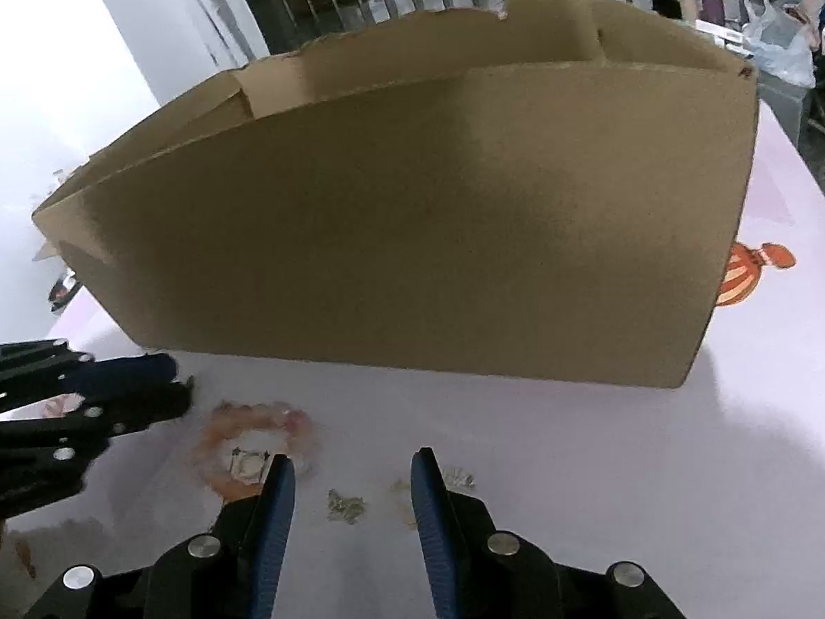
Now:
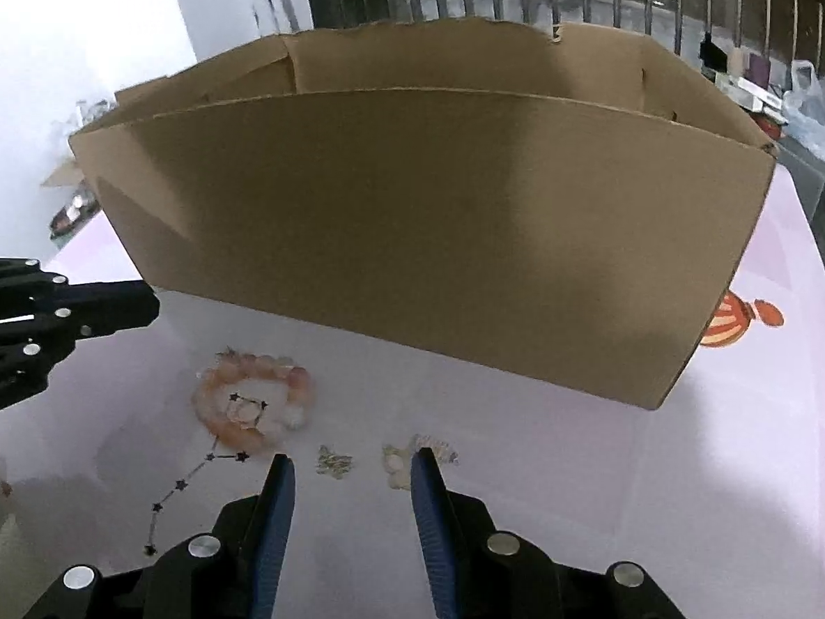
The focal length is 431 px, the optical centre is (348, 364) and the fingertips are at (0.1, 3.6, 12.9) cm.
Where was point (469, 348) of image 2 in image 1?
[470, 359]
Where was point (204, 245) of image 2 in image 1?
[185, 297]
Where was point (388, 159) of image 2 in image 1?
[350, 171]
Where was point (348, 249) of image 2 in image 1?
[327, 277]
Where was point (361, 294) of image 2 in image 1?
[348, 320]
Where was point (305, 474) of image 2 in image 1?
[314, 517]
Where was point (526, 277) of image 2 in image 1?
[513, 266]
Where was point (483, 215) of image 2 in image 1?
[457, 208]
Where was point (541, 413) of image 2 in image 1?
[556, 415]
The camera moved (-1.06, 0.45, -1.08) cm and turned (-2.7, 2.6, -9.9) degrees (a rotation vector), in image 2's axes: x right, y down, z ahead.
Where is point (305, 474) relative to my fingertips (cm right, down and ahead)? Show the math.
In image 1: (314, 517)
Lens distortion: small
Without the rotation = (314, 517) rotated by (2.7, -2.6, 9.9) degrees = (271, 486)
Parallax in x = 271 − 305 = -34 px
Pixels from centre = 271 − 348 = -77 px
Depth = (focal length × move right − pixels from centre × move ahead) ÷ parallax = (431 × (-1.06) − (-77) × (-1.08)) ÷ (-34) = (-456.86 − 83.16) ÷ (-34) = -540.02 ÷ (-34) = 15.9 cm
Right of the camera = (x − centre x) × depth ÷ focal length = (305 − 348) × 15.9 ÷ 431 = -1.6 cm
Down from the camera = (y − centre y) × depth ÷ focal length = (474 − 364) × 15.9 ÷ 431 = 4.1 cm
From the fingertips = (right, down, depth) − fingertips = (-1.6, 4.1, 15.9) − (0.1, 3.6, 12.9) = (-1.7, 0.5, 3.0) cm
If I closed now, would that point be between the fingertips? no
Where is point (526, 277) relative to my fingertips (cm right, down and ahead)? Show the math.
In image 1: (513, 266)
Lens distortion: too large to triangulate
Depth by eye ≈ 12.6 cm
Right of the camera ≈ 5.6 cm
Down from the camera ≈ -2.8 cm
From the fingertips = (right, down, depth) − fingertips = (5.6, -2.8, 12.6) − (0.1, 3.6, 12.9) = (5.5, -6.4, -0.3) cm
If I closed now, would that point be between the fingertips? no
